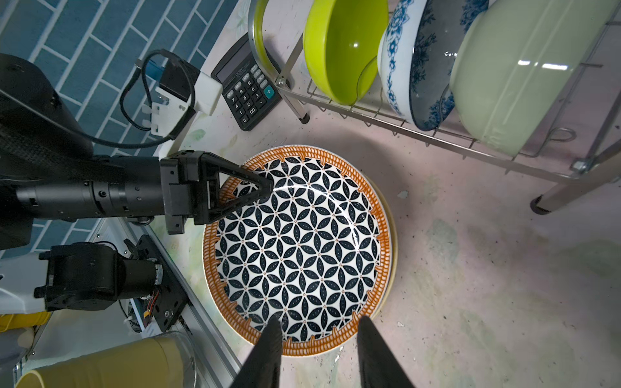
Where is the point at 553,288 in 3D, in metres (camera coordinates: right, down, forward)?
(0.212, 0.071, 0.194)

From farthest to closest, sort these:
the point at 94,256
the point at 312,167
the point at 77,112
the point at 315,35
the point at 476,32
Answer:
the point at 77,112 > the point at 94,256 > the point at 312,167 > the point at 315,35 > the point at 476,32

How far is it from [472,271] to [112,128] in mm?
738

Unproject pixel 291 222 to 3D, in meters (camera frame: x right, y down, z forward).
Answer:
(-0.032, 0.024, 0.287)

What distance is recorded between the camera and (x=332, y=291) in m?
0.257

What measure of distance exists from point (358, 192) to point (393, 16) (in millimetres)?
151

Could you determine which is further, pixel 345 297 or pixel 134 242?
pixel 134 242

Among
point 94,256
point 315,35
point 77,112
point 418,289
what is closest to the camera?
point 315,35

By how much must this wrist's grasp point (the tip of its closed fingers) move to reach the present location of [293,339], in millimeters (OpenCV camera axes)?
(-24, 92, 150)

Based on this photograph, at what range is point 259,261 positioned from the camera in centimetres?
28.5

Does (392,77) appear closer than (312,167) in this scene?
Yes

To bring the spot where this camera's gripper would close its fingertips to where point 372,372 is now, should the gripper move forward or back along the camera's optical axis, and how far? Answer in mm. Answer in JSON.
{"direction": "back", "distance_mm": 25}

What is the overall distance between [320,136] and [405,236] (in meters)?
0.184

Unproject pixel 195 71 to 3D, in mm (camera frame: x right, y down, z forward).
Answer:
(-106, -108, 192)

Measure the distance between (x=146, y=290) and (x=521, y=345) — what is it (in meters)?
0.519

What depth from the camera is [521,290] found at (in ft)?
0.666

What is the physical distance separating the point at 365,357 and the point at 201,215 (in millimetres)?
198

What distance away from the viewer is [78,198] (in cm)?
17.5

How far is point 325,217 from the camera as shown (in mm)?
276

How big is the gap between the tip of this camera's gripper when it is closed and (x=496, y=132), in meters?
0.160

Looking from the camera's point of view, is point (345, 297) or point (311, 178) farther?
point (311, 178)

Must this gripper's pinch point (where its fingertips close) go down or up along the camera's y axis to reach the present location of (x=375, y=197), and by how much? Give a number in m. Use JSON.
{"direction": "up", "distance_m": 0.056}

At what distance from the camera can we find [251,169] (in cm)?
27.8

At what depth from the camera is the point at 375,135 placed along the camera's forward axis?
0.985ft

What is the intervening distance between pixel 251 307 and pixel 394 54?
0.924 ft

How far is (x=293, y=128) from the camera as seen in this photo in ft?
1.202

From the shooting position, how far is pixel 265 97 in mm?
391
